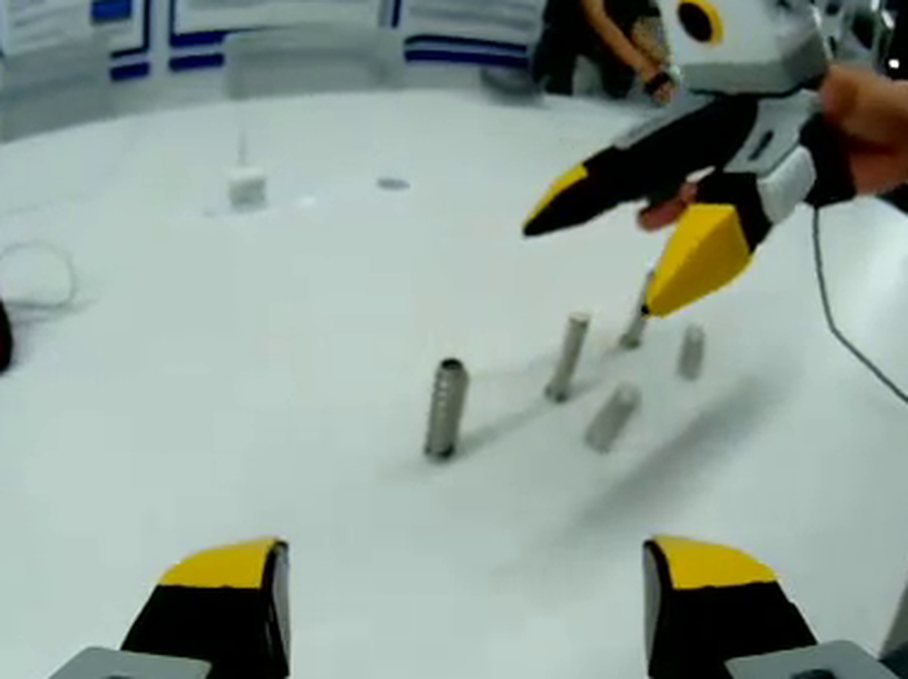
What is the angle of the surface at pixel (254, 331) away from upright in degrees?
90

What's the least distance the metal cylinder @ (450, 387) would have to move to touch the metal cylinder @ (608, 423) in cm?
7.4

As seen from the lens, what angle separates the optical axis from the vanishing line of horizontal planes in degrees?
36

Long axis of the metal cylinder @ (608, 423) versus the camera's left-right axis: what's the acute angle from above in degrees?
51

